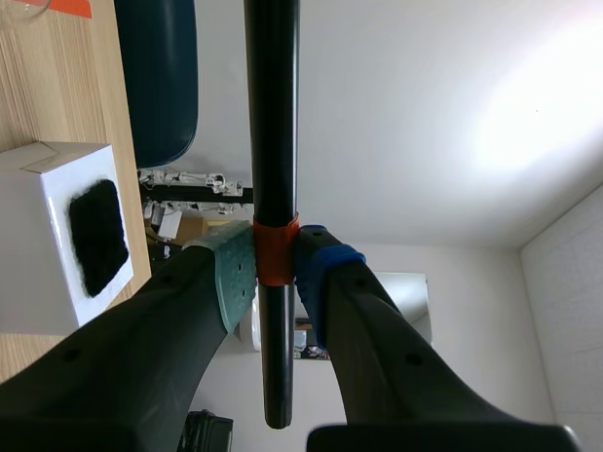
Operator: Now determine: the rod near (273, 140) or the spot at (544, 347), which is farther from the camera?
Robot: the spot at (544, 347)
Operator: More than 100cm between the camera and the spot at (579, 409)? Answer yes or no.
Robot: yes
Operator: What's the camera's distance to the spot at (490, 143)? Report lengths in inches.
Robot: 70.6in
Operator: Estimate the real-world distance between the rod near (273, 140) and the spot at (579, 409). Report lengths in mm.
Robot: 2748mm
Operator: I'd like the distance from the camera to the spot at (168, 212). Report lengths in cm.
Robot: 215.8cm
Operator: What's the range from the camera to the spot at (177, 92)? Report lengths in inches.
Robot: 25.3in
